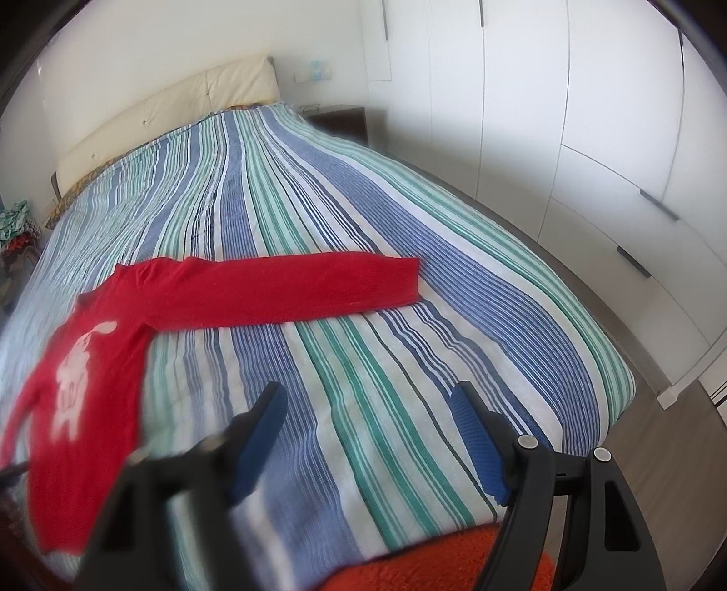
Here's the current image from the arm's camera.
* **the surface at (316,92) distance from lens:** 1477 mm
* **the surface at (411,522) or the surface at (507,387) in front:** the surface at (411,522)
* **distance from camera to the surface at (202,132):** 1053 mm
